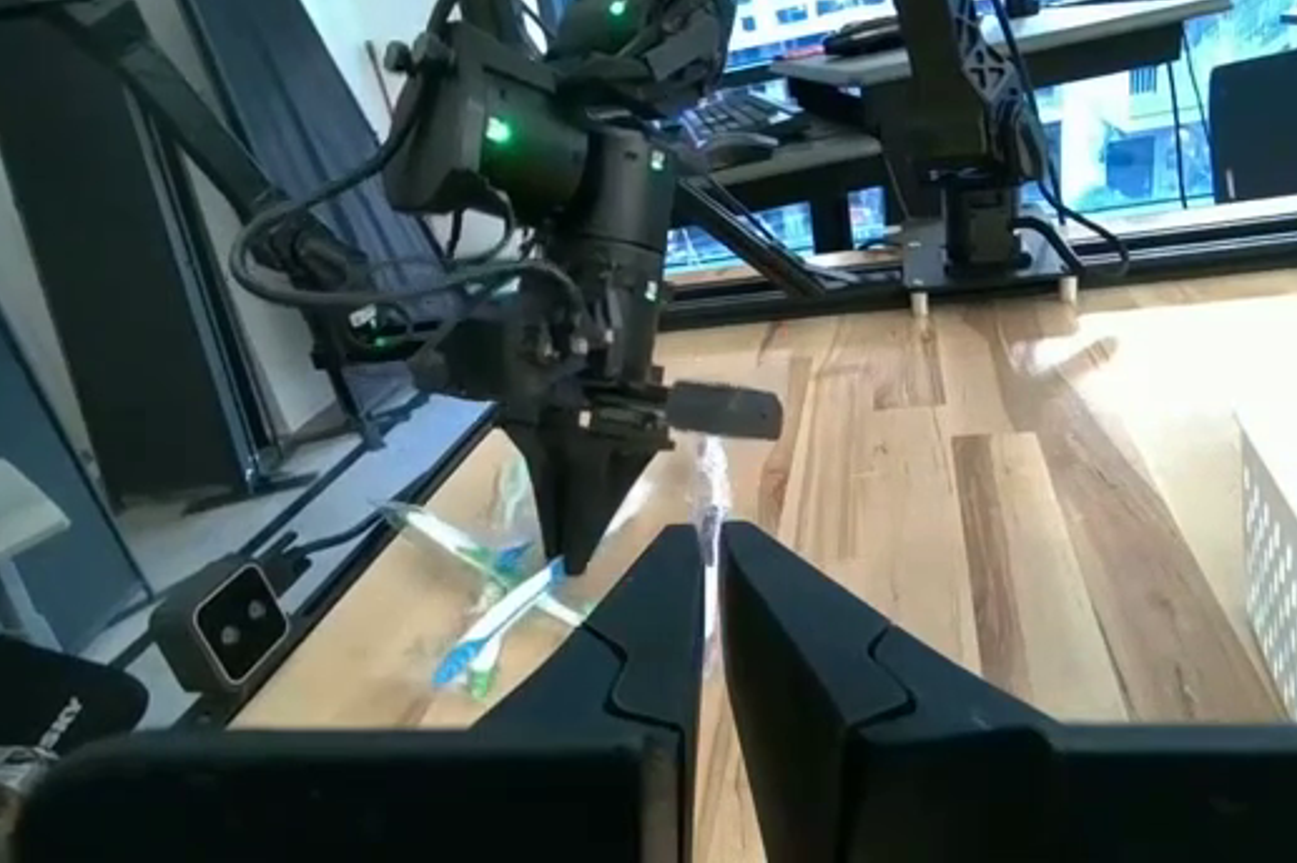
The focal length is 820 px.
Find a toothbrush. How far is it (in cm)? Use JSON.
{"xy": [513, 608], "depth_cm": 38.1}
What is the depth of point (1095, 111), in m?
3.081
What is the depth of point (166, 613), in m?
0.348
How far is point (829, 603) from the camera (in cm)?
7.9
